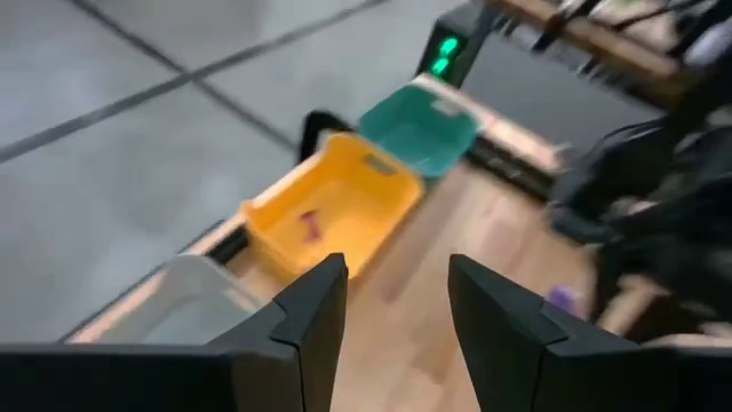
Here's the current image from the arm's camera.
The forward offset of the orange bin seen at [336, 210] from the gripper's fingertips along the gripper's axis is 38.0 centimeters.
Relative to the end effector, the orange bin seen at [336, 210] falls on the left.
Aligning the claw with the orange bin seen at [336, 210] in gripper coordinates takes 5.5 centimeters to the left and 11.9 centimeters down.
